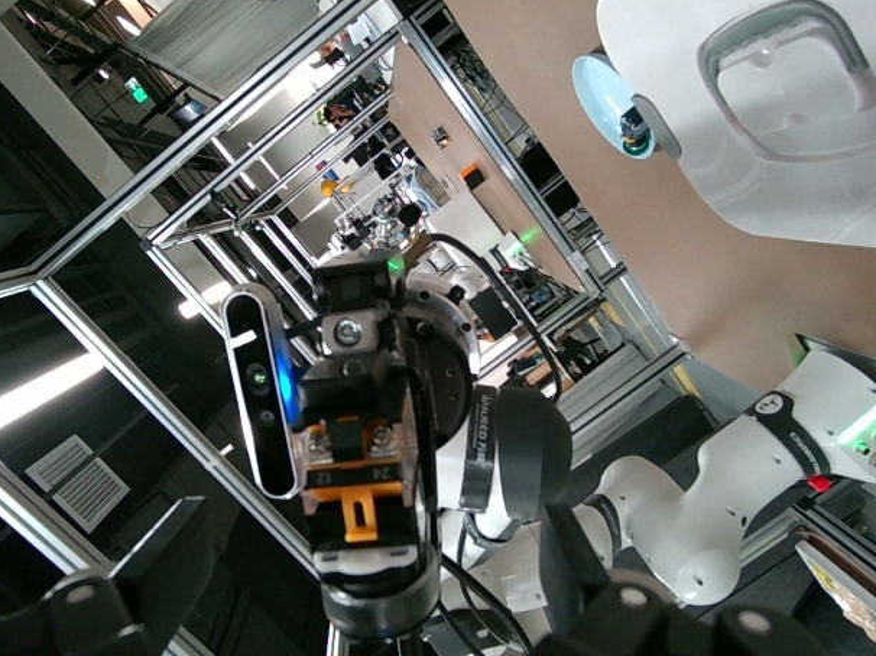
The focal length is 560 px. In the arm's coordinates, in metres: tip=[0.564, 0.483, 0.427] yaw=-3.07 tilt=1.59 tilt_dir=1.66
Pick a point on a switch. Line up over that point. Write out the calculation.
Switch: pixel (363, 468)
Going straight down, the gripper lands: right of the image
Error right in the image ~ -0.009 m
Error up in the image ~ -0.015 m
Image right, in the arm's axes = (cos(yaw), sin(yaw)) = (cos(-3.07), sin(-3.07)) = (-0.997, -0.072)
Image up, in the arm's axes = (-sin(yaw), cos(yaw)) = (0.072, -0.997)
Move = error right * image right + error up * image up = -0.009 * (-0.997, -0.072) + (-0.015) * (0.072, -0.997) = (0.008, 0.016) m
Goal = tip + move = (0.564, 0.483) + (0.008, 0.016) = (0.572, 0.499) m
Distance to move = sqrt(0.008**2 + 0.016**2) = 0.018 m
Lined up before the move (within 0.02 m)? 0.018 < 0.02, so yes
